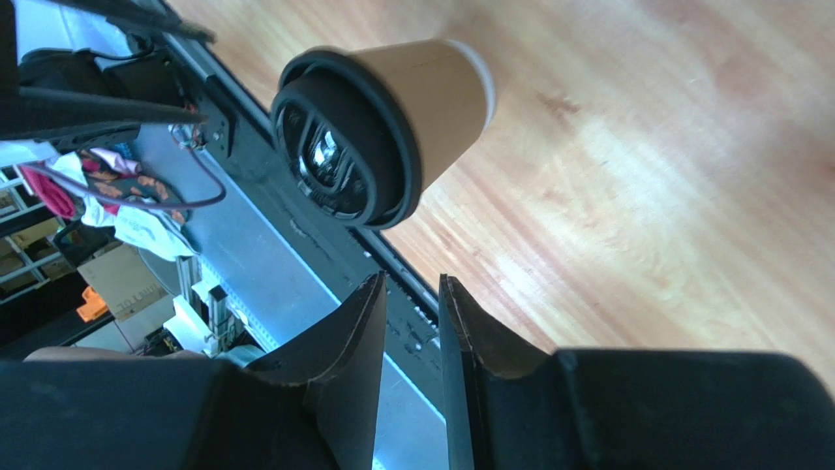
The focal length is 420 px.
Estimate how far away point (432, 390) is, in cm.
46.5
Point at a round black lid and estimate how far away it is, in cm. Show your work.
Position in the image: (346, 145)
Edges: (301, 55), (388, 226)
Span in pixels = √((388 - 301)² + (226 - 55)²) = 192 px
Actual span ≈ 8.4 cm
Depth = focal length × actual span / span in pixels = 420 × 8.4 / 192 = 18.4 cm
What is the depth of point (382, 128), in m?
0.17
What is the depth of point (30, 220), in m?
3.68
